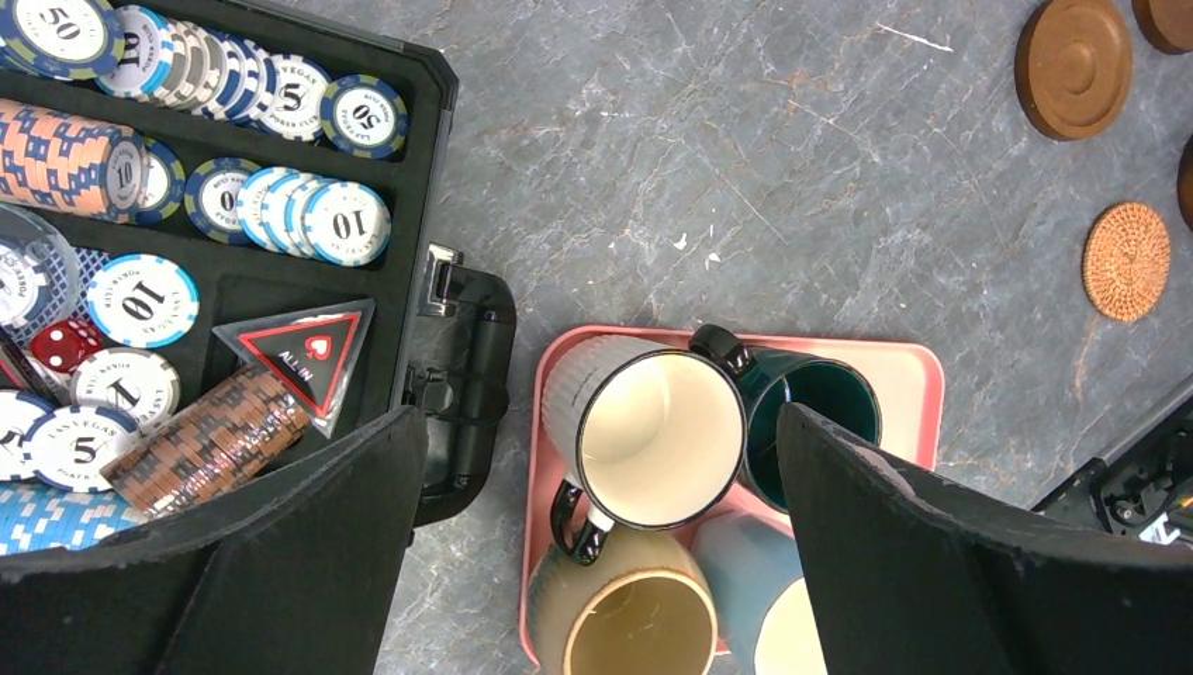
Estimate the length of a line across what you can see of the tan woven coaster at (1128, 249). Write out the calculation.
Physical size ~ 9.8 cm
Edges: (1126, 204), (1126, 321)
Apparent size = 321 - 204 = 117 px
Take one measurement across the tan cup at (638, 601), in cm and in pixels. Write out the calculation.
Physical size ~ 9.8 cm
Edges: (528, 601), (712, 601)
Apparent size = 712 - 528 = 184 px
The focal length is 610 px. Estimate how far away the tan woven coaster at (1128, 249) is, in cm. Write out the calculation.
Distance from the camera = focal length * physical size / apparent size = 610 * 9.8 / 117 = 51.1 cm
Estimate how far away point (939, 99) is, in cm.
43.7
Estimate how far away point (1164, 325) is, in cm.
53.6
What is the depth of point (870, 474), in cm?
9.8
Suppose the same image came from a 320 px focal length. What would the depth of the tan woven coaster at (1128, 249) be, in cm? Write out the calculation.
Distance from the camera = focal length * physical size / apparent size = 320 * 9.8 / 117 = 26.8 cm
